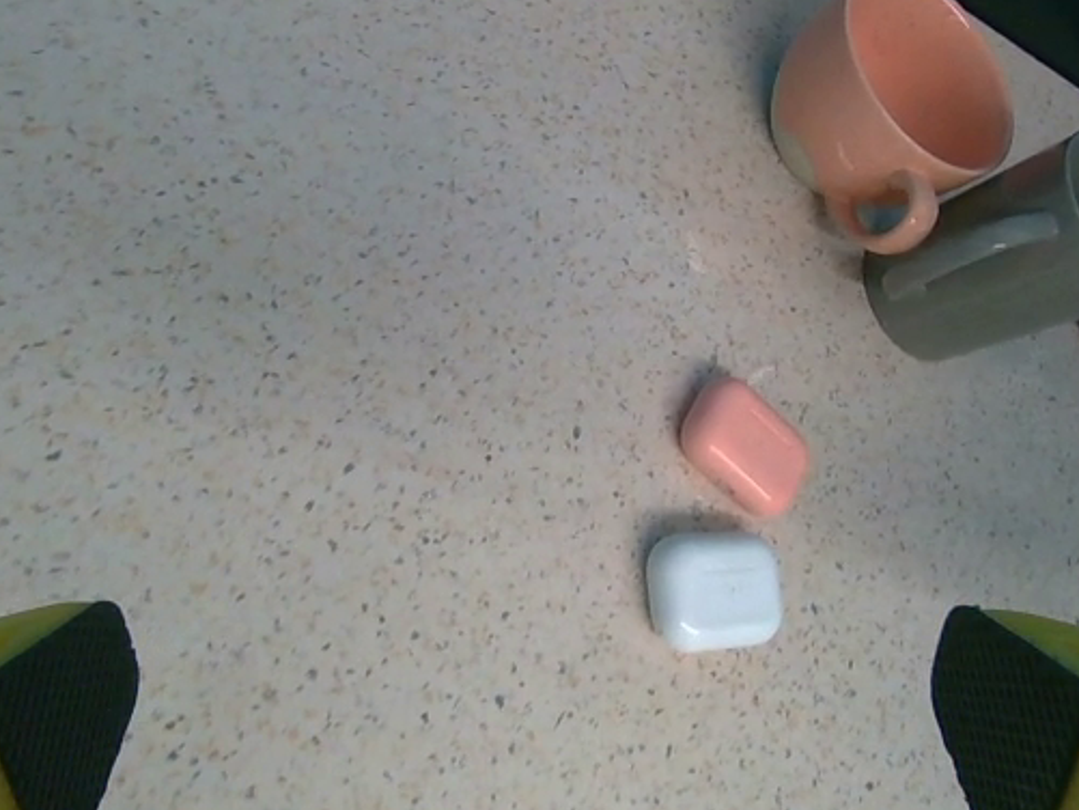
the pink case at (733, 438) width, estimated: 0.042m
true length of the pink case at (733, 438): 0.059m
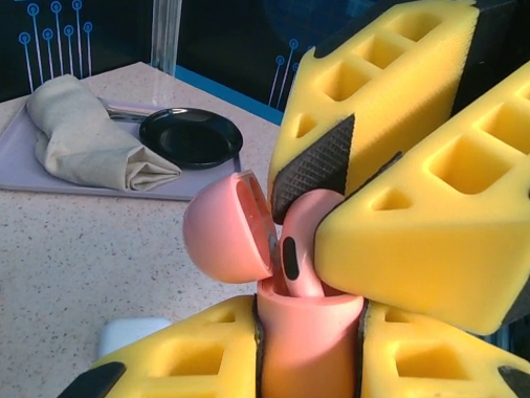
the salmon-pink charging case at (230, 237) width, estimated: 0.018m
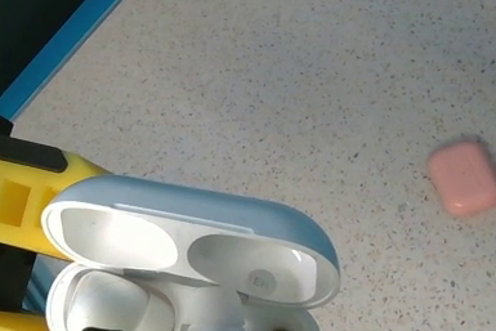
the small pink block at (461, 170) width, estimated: 0.046m
